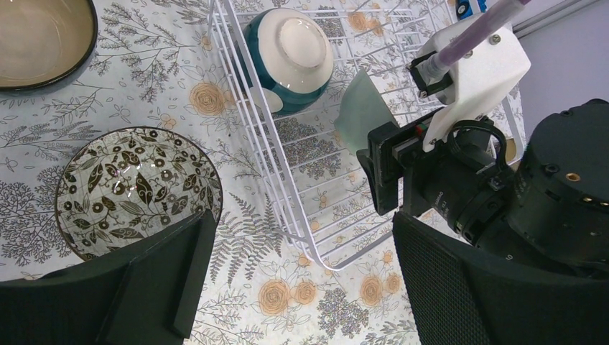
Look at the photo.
Query: how much to nudge the hand left or right for the dark brown patterned bowl located at (140, 180)
(Unit: cm)
Result: 14.9 cm left
Query: So if I just push forward from here, do I pass within 4.3 cm of the teal bowl located at (286, 39)?
Result: yes
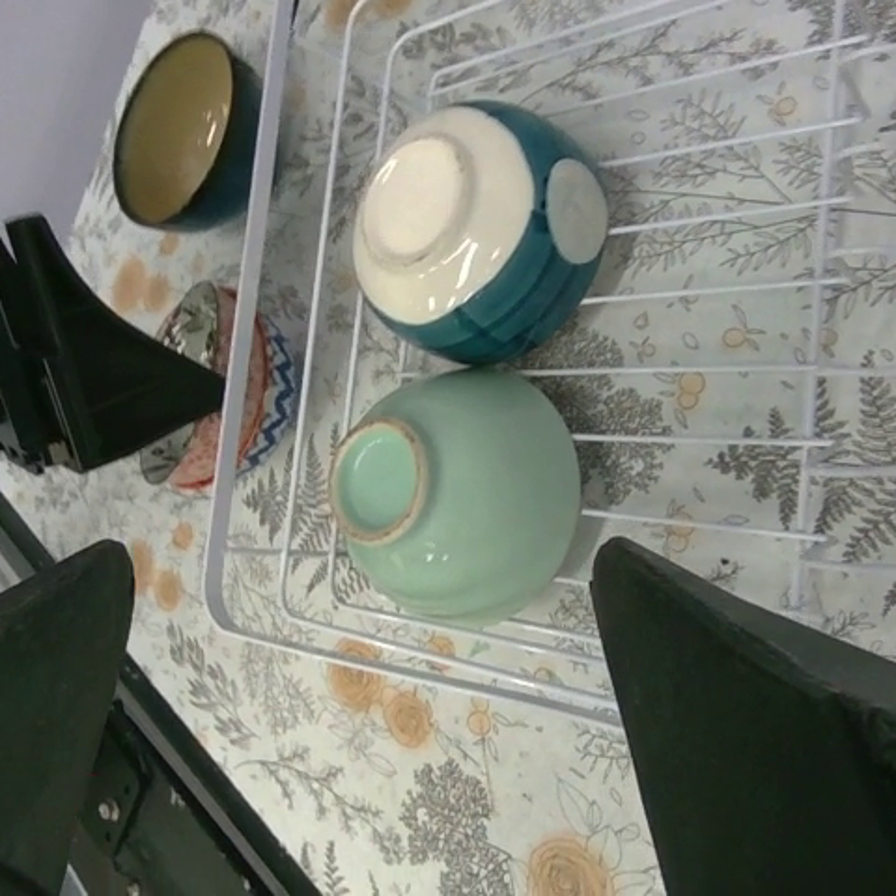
Query: how much to nudge the hand left or right for the teal bowl located at (454, 465)
(Unit: cm)
Result: 3.5 cm right
